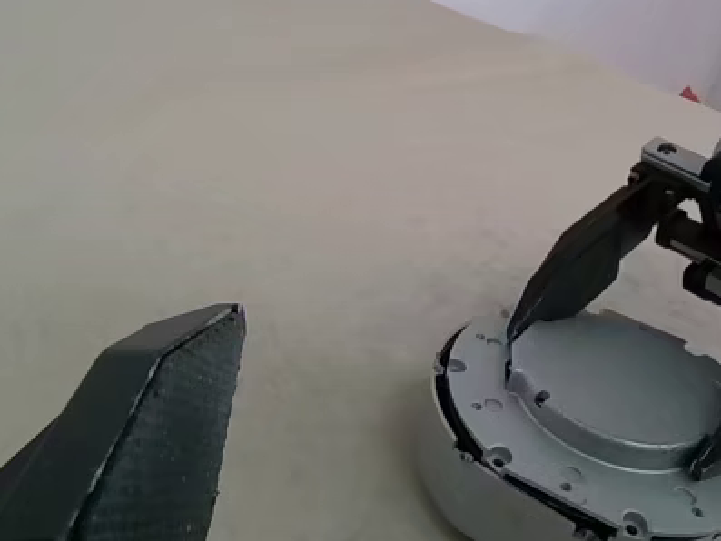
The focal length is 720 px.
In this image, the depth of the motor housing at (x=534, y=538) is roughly seven inches.
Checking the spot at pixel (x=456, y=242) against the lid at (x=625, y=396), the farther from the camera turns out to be the spot at pixel (x=456, y=242).
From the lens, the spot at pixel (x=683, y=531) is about six inches away.
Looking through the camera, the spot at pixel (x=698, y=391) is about eight inches away.
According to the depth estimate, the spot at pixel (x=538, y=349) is eight inches from the camera.
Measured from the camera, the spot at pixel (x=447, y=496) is seven inches away.
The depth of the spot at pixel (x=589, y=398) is seven inches.
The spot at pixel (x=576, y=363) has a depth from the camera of eight inches.
